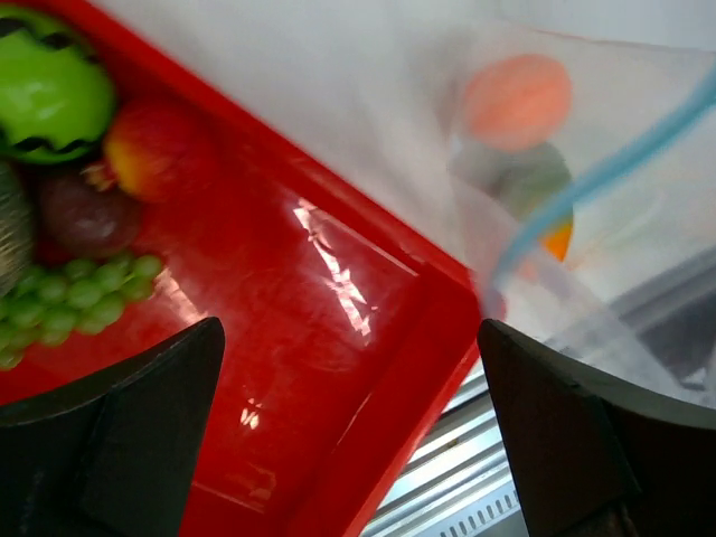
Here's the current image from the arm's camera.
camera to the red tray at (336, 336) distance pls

0.368 meters

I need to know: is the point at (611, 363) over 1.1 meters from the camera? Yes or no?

no

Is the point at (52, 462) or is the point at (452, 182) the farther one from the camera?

the point at (452, 182)

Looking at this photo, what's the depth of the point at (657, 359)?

0.461 meters

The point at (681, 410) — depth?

0.073 meters

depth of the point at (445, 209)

0.374 meters

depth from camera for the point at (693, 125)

0.416 meters

